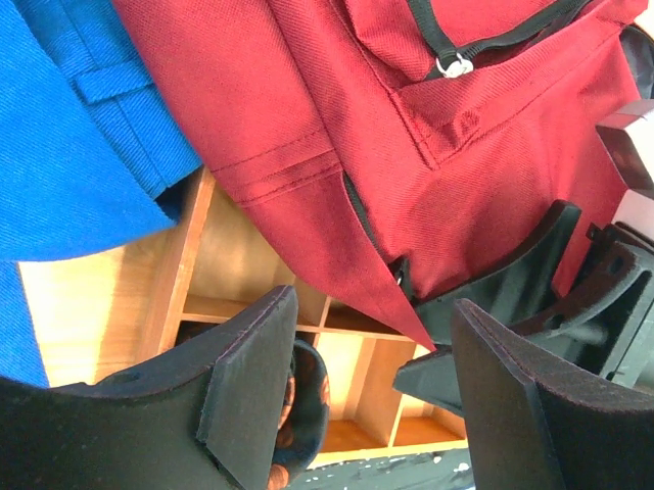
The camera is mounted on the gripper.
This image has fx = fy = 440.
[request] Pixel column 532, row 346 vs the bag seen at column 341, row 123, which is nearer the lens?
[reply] Pixel column 532, row 346
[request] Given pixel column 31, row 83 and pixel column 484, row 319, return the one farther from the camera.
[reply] Pixel column 31, row 83
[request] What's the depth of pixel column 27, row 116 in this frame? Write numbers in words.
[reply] One hundred eighty-seven millimetres
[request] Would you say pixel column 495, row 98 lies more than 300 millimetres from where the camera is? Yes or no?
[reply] No
